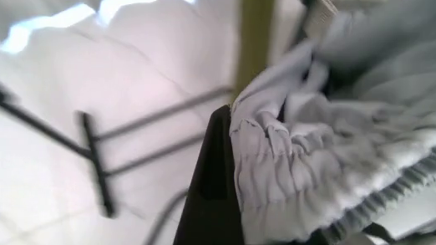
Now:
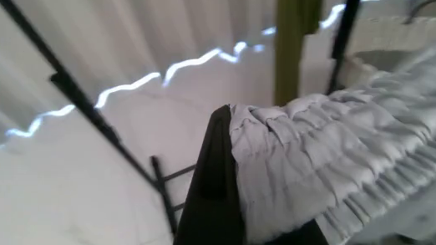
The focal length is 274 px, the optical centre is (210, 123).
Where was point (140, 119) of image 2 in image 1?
[69, 64]
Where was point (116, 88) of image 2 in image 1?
[36, 21]
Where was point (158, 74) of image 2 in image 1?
[93, 9]
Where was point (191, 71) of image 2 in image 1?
[137, 9]
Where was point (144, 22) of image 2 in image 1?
out of view
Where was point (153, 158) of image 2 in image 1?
[82, 114]
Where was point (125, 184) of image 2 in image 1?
[48, 144]
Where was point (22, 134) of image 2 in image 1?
out of view
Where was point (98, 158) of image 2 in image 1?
hidden
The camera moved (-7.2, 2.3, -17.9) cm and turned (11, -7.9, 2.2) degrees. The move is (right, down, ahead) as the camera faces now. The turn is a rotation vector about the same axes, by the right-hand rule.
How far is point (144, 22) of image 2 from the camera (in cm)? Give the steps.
Same point in image 1: out of view, so can't triangulate
Estimated depth ≈ 130.2 cm
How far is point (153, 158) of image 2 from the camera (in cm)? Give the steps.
Same point in image 1: (82, 114)
Lens distortion: small
With the camera's turn undone = (82, 114) rotated by (-11, 7.9, -2.2) degrees = (125, 170)
Disparity in x = 125 − 153 = -28 px
Pixels from centre = 125 − 210 = -85 px
Depth = (focal length × move right − pixels from centre × move ahead) / disparity = (274 × (-7.2) − (-85) × (-17.9)) / (-28) = (-1972.8 − 1521.5) / (-28) = -3494.3 / (-28) = 124.8 cm
